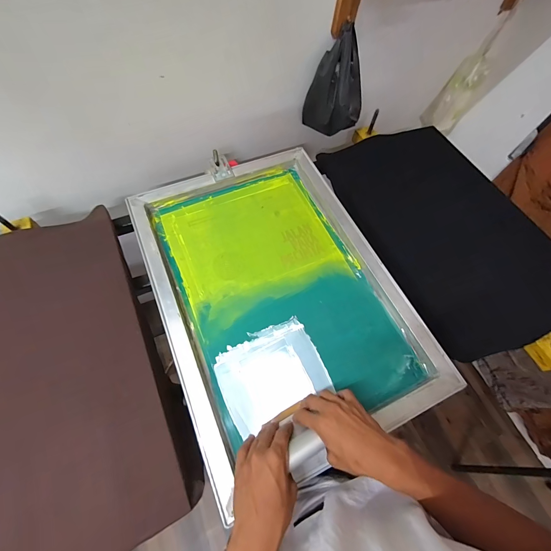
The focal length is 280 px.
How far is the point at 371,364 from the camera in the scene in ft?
1.814

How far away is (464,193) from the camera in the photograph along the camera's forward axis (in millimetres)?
819

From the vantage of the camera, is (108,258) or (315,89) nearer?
(108,258)

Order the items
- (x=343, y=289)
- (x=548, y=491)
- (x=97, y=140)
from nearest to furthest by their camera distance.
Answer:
(x=343, y=289), (x=97, y=140), (x=548, y=491)

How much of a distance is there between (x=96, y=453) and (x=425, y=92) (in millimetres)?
1328

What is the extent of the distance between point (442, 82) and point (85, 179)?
3.740 ft

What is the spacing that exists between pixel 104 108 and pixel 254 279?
52.1 cm

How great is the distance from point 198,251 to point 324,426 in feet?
1.440

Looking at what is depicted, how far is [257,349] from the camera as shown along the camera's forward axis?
0.552 meters

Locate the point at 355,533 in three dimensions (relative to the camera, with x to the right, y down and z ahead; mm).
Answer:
(85, 273, 299)

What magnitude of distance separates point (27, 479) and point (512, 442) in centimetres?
175.5

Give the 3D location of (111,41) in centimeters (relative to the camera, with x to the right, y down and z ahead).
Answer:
(-33.2, -47.3, 57.2)

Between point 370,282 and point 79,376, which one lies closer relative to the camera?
point 79,376

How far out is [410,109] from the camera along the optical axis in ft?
3.274

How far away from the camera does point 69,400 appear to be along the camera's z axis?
49.3 centimetres

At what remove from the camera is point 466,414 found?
1307 mm

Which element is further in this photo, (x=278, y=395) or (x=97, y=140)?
(x=97, y=140)

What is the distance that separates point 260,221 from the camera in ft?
2.240

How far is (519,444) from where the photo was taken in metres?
1.288

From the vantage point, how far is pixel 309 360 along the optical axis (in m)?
0.546

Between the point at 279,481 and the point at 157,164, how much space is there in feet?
2.501

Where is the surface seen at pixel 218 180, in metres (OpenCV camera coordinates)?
(-0.142, -0.239, 0.710)

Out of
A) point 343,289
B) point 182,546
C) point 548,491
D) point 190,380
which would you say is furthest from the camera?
point 548,491
